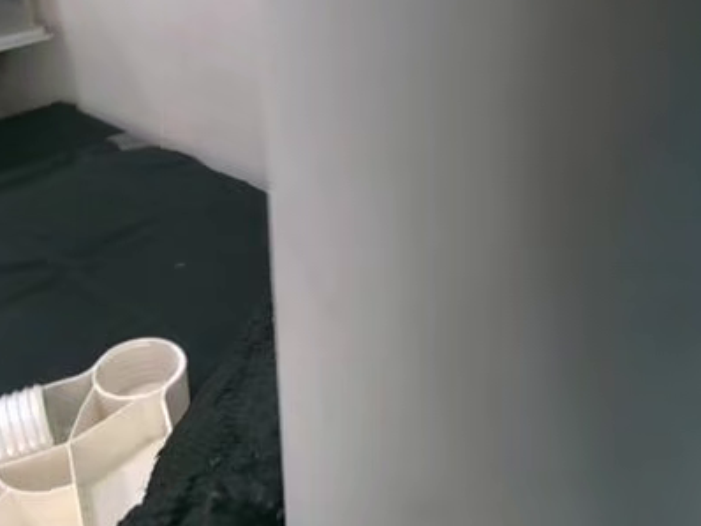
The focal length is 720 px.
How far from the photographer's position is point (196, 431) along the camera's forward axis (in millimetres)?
72

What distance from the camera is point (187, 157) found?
31.84 inches

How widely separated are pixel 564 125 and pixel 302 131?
0.063ft

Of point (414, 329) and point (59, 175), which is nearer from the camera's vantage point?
point (414, 329)

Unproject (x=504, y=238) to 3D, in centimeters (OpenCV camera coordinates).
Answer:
(1.1, -0.2, 4.9)

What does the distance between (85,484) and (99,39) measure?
56.9cm

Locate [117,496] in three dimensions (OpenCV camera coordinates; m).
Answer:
(-0.124, 0.124, 0.397)

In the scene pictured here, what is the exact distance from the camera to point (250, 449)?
0.070 m

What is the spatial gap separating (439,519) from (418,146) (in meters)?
0.031

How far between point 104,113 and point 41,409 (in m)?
0.522

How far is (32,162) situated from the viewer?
83.2 centimetres

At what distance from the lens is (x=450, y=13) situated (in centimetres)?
4.4

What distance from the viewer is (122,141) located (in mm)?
848

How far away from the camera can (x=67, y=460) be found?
412mm

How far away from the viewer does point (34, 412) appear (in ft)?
1.397

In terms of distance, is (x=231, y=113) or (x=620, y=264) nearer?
(x=620, y=264)

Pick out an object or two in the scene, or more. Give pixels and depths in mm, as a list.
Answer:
- leg [566,201]: 47 mm
